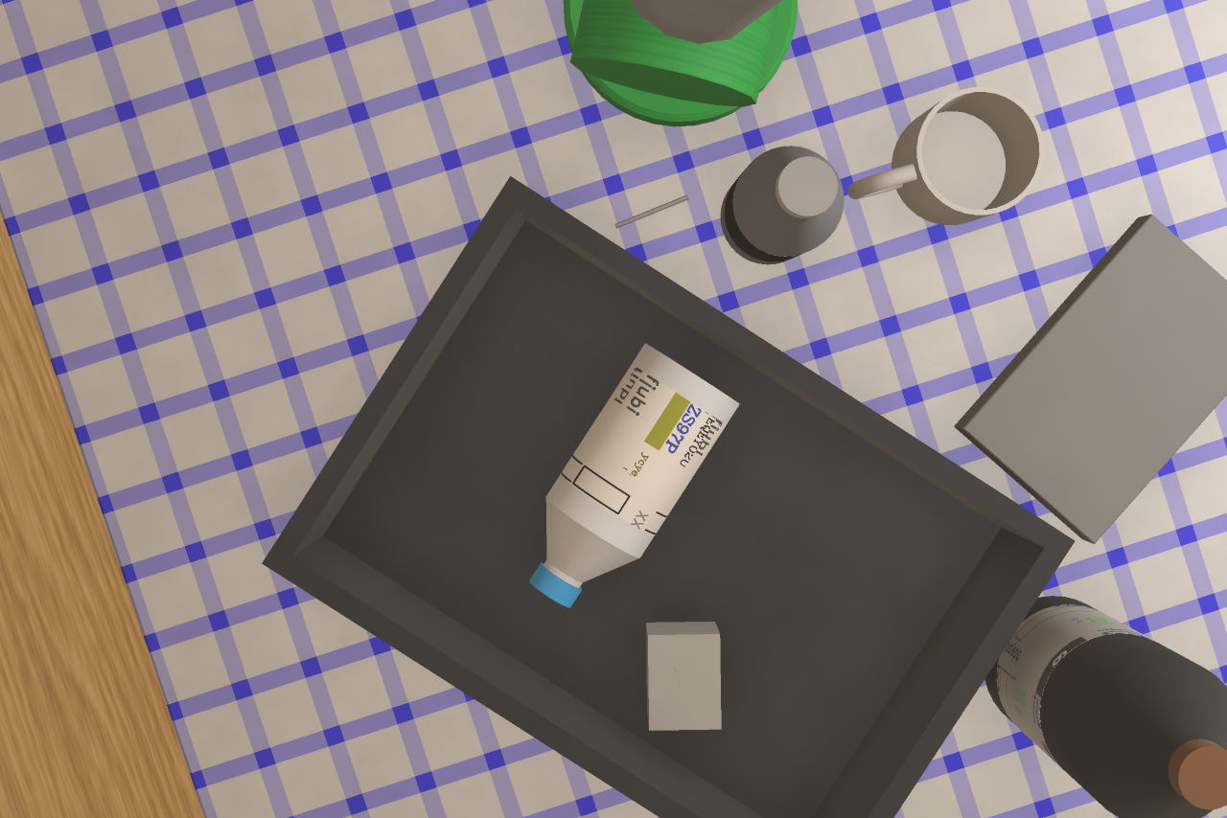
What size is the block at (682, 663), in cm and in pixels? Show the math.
Physical span ≈ 6.5 cm
Edge pixels: (682, 621), (684, 729)
Apparent span = √((684 − 682)² + (729 − 621)²) = 108 px
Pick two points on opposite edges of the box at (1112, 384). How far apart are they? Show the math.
Physical span ≈ 17.6 cm
Edge pixels: (1023, 486), (1214, 270)
Apparent span = √((1214 − 1023)² + (486 − 270)²) = 288 px
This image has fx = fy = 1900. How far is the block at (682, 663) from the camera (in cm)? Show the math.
Depth = focal length × physical span / apparent span = 1900 × 6.5 / 108 = 114.4 cm
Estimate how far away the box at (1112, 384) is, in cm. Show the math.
Depth = focal length × physical span / apparent span = 1900 × 17.6 / 288 = 116.1 cm
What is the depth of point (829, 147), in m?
1.188
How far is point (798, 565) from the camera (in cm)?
119.4
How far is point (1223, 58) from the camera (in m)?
1.188
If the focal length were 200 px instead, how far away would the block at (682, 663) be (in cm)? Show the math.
Depth = focal length × physical span / apparent span = 200 × 6.5 / 108 = 12.0 cm
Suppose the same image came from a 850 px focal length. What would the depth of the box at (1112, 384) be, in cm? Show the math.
Depth = focal length × physical span / apparent span = 850 × 17.6 / 288 = 51.9 cm
